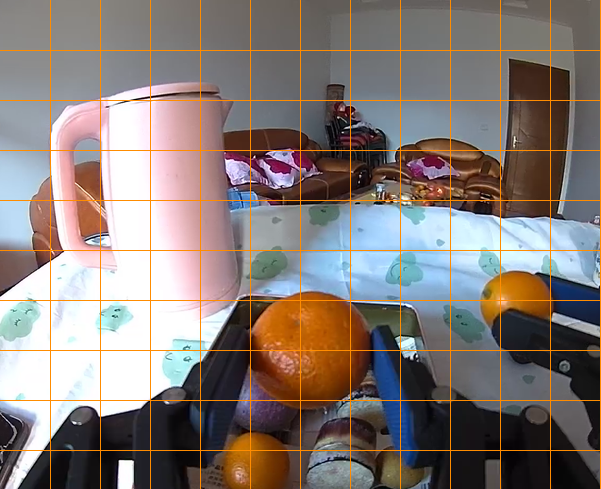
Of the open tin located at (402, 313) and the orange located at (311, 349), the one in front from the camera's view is the orange.
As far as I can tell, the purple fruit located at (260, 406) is 17 cm from the camera.
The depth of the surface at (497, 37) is 304 cm.
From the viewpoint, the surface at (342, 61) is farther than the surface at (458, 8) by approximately 116 cm.
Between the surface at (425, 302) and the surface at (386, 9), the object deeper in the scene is the surface at (386, 9).
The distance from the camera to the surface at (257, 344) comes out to 11 cm.
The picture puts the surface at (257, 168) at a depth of 259 cm.
